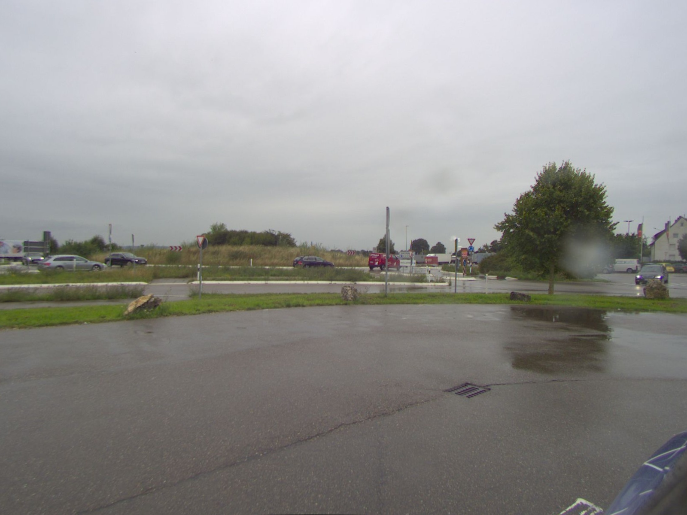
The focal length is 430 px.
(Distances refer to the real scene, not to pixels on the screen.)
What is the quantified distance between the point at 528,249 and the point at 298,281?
51.9ft

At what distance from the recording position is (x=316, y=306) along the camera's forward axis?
1098 cm

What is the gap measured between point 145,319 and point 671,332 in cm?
1044

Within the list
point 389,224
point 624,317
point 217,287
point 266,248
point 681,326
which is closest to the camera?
point 681,326

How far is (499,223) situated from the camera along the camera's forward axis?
1933 cm

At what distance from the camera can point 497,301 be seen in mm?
13594

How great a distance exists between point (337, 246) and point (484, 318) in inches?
2028

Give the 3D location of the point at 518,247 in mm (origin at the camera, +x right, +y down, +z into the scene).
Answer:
(7772, -436, 19620)

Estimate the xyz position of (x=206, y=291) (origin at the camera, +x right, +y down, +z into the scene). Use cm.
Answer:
(-753, 179, 2291)

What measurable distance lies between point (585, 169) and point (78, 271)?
32596 millimetres

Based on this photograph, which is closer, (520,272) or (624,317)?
(624,317)

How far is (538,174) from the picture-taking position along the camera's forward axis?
19572 millimetres

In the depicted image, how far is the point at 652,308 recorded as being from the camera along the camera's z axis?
44.0ft

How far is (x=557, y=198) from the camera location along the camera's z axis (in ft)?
60.0

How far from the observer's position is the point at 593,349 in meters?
18.9

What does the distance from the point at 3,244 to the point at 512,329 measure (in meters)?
80.9

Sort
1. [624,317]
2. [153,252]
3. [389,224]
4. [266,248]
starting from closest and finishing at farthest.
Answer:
[624,317] → [389,224] → [153,252] → [266,248]

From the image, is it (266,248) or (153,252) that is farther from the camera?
(266,248)

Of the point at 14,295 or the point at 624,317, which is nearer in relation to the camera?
the point at 624,317

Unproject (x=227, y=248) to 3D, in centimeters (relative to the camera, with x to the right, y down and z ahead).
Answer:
(-1383, -99, 4994)

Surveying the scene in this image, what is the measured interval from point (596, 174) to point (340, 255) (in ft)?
124

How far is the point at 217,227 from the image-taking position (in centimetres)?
7009

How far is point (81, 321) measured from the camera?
8129 millimetres
